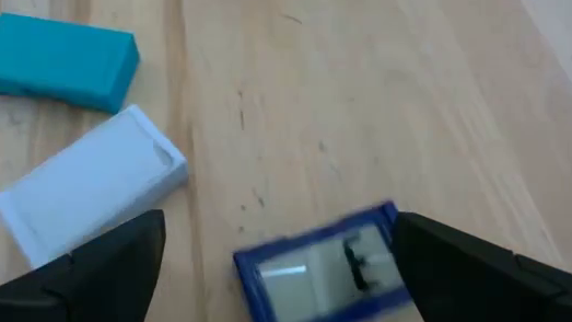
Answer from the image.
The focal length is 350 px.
1. pointing at the bright blue block at <55, 60>: required horizontal and vertical move
(Unit: centimeters)
Move 8.8cm to the left and 4.4cm up to align with the bright blue block at <55, 60>.
2. State the distance between the gripper fingertips and the dark blue block at <328, 276>. (Unit: centimeters)
Distance is 2.8cm.
3. Please give the three-axis offset from the jaws to the white block at <88, 199>. (Unit: centimeters)
It needs 6.4cm to the left, 0.1cm up and 1.3cm forward.
4. Quick check: fingertips to the bright blue block at <55, 60>, along the approach axis, how far, in centimeters?
5.5cm ahead.
